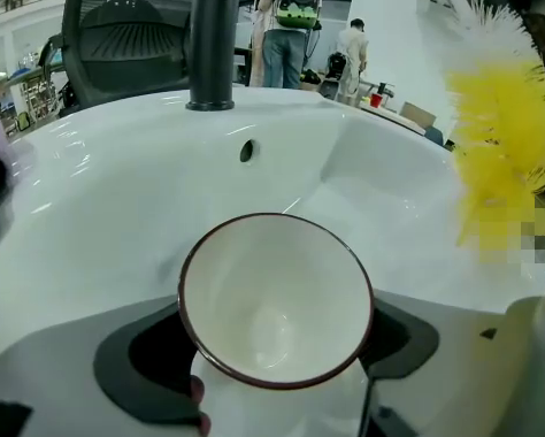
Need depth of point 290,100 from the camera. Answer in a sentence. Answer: The camera sees point 290,100 at a depth of 22.2 centimetres.
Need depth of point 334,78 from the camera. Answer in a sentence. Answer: The camera sees point 334,78 at a depth of 233.6 centimetres.
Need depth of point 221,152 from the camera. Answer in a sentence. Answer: The camera sees point 221,152 at a depth of 11.5 centimetres.
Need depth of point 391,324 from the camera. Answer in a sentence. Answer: The camera sees point 391,324 at a depth of 6.7 centimetres.
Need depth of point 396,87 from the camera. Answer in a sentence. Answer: The camera sees point 396,87 at a depth of 189.8 centimetres.
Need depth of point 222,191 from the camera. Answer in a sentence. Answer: The camera sees point 222,191 at a depth of 13.0 centimetres.
